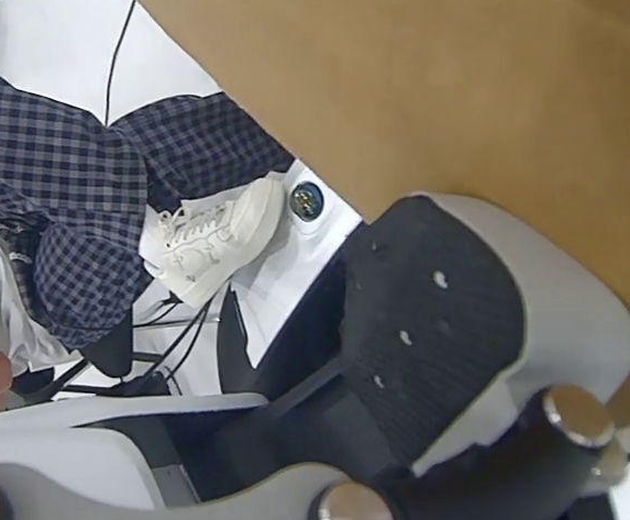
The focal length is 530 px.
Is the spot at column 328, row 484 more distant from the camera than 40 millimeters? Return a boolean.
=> true
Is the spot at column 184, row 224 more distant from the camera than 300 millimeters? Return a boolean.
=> true
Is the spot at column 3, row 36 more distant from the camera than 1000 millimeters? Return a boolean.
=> true
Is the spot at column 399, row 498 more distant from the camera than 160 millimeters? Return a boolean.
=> false
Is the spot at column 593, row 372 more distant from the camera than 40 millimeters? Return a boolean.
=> true
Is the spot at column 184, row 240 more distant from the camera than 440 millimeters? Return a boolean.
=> true
